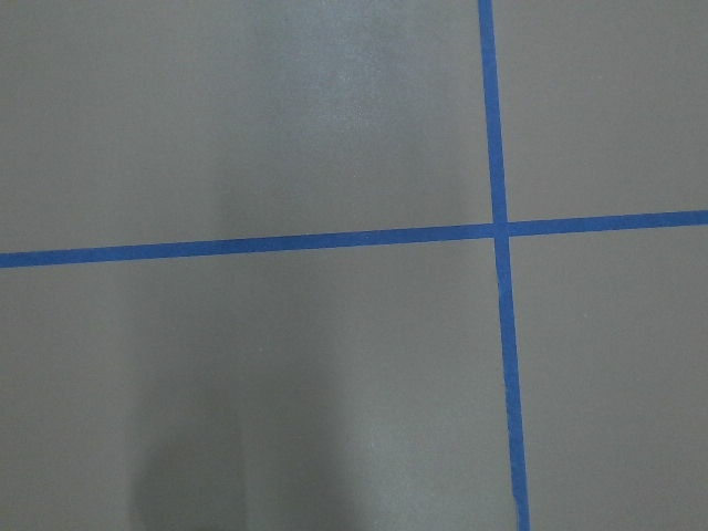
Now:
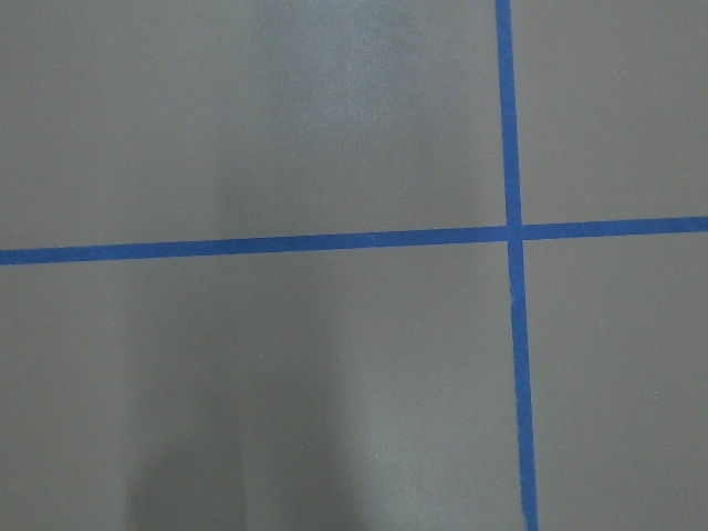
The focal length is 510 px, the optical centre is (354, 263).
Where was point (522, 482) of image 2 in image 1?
[513, 469]
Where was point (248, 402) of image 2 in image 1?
[248, 395]
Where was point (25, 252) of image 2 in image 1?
[34, 254]
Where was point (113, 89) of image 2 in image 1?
[118, 98]
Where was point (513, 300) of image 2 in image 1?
[501, 294]
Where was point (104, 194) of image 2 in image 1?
[109, 197]
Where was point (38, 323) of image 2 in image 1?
[46, 322]
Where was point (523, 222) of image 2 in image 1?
[509, 220]
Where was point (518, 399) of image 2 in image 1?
[507, 389]
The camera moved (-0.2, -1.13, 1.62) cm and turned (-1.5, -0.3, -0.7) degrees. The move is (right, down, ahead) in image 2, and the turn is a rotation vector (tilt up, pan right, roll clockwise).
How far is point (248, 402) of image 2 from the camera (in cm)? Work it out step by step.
Same point in image 1: (248, 395)
Lens distortion: small
Without the rotation = (248, 395) rotated by (1.5, 0.3, 0.7) degrees = (250, 379)
Parallax in y = 379 − 402 = -23 px
Pixels from centre = 379 − 263 = 116 px
Depth = (focal length × move down − pixels from centre × move ahead) / parallax = (510 × (-1.13) − 116 × 1.62) / (-23) = (-576.3 − 187.92) / (-23) = -764.22 / (-23) = 33.2 cm
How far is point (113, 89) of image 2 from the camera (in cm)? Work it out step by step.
Same point in image 1: (118, 98)
Lens distortion: small
Without the rotation = (118, 98) rotated by (1.5, 0.3, 0.7) degrees = (121, 81)
Parallax in x = 121 − 113 = 8 px, too small to triangulate
Depth ≈ 34.2 cm
